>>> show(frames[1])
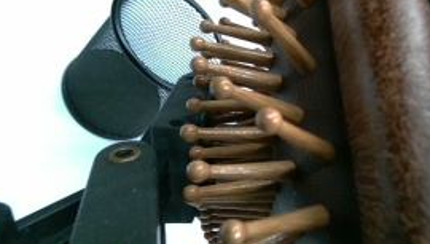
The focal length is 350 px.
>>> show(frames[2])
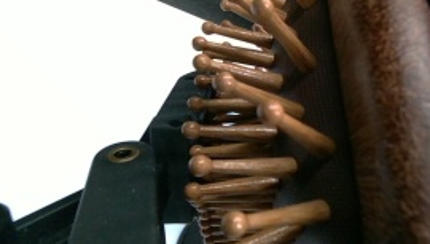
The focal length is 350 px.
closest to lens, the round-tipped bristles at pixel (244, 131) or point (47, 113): the round-tipped bristles at pixel (244, 131)
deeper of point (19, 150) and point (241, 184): point (19, 150)
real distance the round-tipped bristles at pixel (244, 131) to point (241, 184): 13 mm
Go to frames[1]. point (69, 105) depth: 281 mm
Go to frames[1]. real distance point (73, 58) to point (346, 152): 265 mm
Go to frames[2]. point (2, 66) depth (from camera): 247 mm
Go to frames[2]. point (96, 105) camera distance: 268 mm
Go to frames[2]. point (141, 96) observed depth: 292 mm
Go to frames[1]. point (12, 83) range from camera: 264 mm
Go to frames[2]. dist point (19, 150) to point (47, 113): 30 mm
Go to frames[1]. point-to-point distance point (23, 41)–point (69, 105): 59 mm
